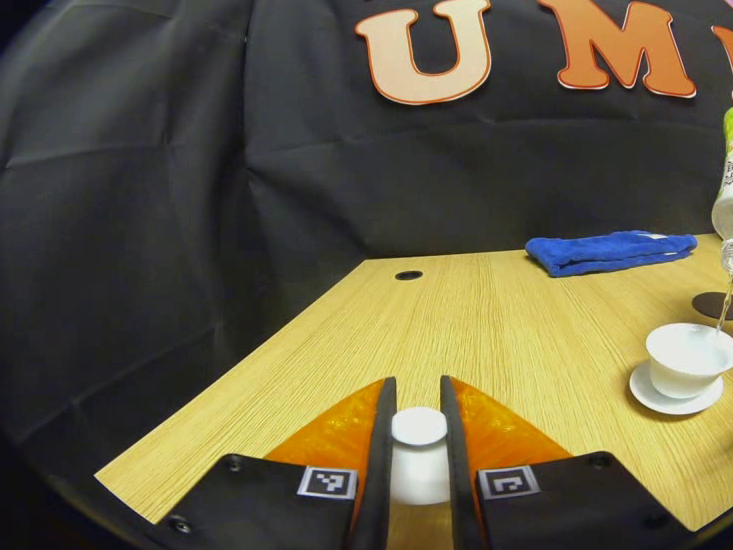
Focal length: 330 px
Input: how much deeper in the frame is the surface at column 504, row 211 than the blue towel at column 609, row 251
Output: 16.9 centimeters
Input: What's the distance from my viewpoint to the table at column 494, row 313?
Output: 40.8 centimeters
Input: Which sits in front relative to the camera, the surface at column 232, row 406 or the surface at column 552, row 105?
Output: the surface at column 232, row 406
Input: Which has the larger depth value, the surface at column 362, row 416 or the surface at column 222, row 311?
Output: the surface at column 222, row 311
